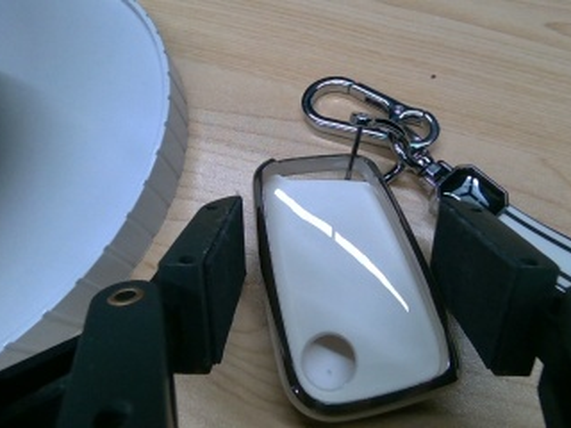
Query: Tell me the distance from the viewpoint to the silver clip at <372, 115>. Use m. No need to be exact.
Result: 0.13 meters
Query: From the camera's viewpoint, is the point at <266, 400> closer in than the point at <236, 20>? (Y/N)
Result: Y
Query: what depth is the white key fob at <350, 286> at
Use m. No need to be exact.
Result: 0.08 meters
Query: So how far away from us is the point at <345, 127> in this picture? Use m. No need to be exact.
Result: 0.13 meters
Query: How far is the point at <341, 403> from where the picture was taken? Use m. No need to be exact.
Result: 0.08 meters
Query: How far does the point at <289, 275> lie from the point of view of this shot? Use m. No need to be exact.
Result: 0.08 meters
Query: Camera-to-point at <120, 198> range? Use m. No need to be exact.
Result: 0.11 meters
